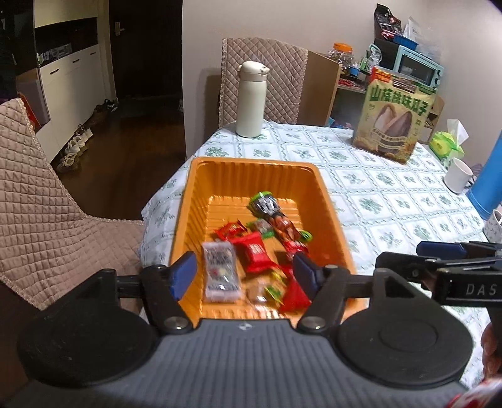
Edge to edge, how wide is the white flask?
About 6.5 cm.

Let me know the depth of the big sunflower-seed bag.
About 49.7 cm.

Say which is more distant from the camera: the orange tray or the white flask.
The white flask.

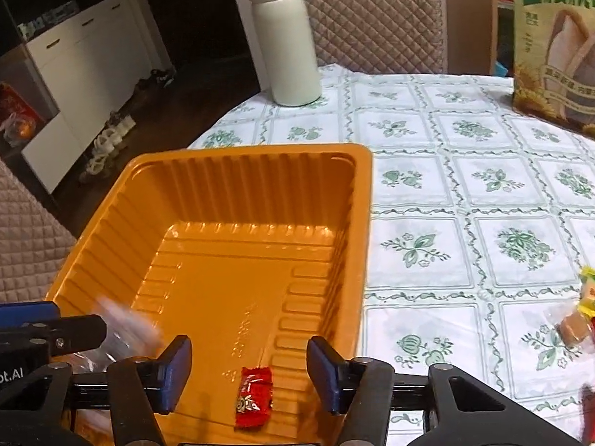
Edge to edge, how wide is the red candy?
About 2.1 cm.

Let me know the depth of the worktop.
About 28.6 cm.

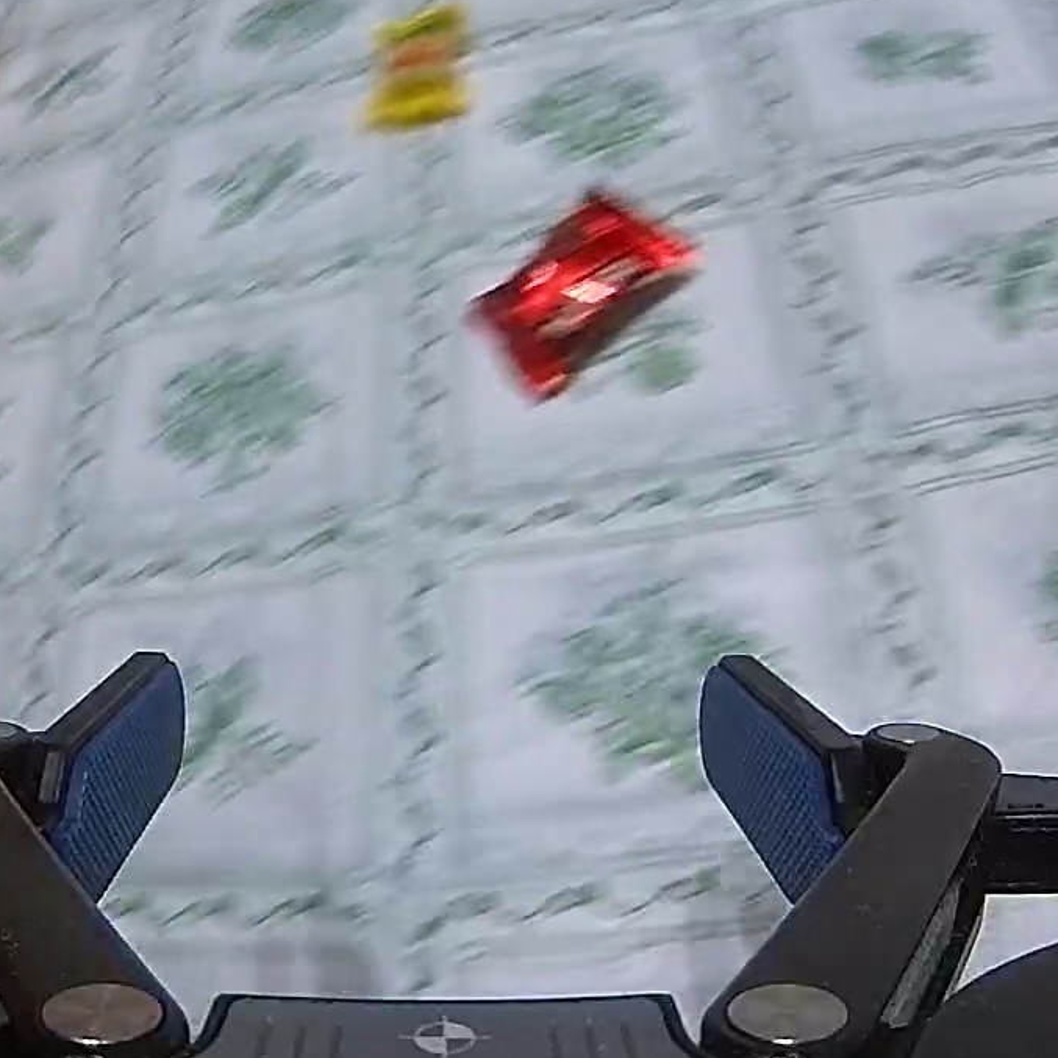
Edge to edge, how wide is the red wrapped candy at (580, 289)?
About 2.9 cm.

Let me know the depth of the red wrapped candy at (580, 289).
About 28.1 cm.

